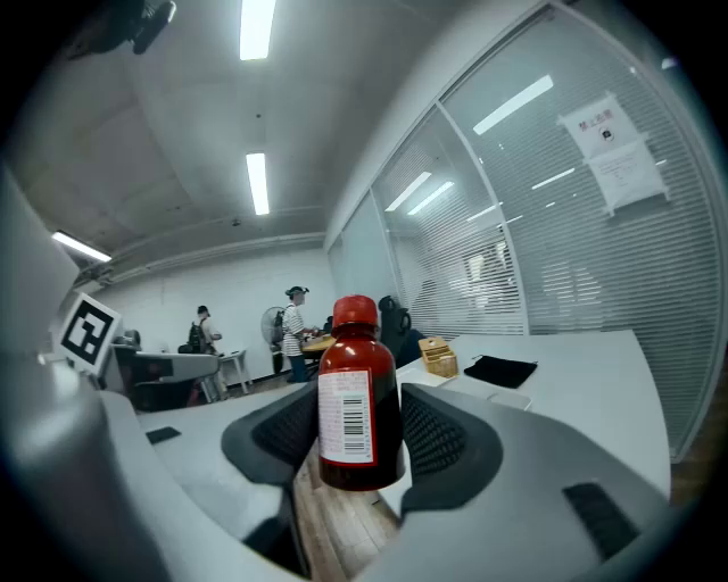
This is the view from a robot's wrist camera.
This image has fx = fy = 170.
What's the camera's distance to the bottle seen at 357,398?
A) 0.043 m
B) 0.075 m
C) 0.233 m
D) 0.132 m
B)
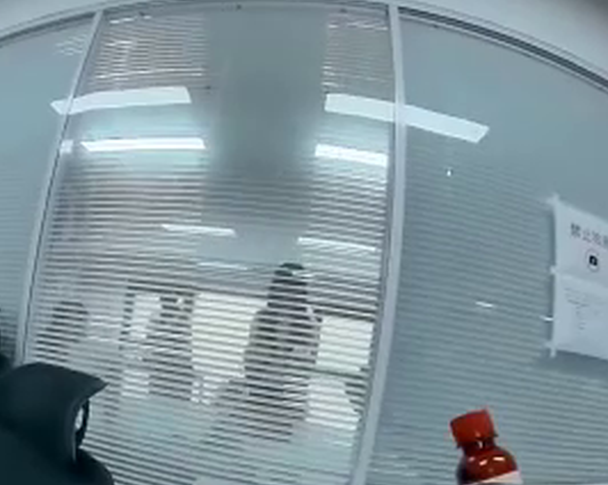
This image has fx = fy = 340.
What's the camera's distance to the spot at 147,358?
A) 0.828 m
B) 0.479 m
A)
